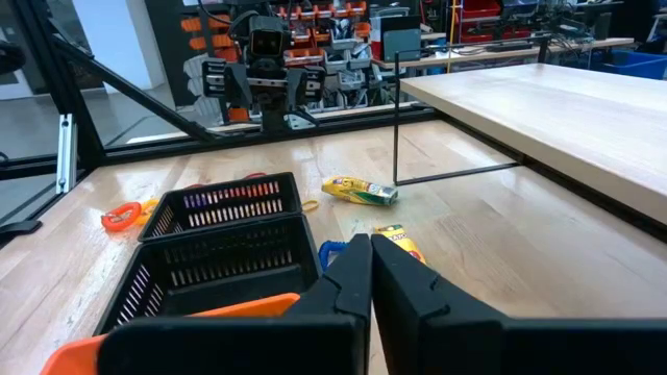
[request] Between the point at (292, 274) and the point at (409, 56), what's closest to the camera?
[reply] point at (292, 274)
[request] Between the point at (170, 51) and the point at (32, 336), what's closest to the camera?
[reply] point at (32, 336)
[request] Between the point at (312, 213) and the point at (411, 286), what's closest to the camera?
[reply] point at (411, 286)
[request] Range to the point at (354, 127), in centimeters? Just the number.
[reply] 73.0
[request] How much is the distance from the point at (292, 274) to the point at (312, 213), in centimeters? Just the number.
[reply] 11.9
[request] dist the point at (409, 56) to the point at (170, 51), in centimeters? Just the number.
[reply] 263.4
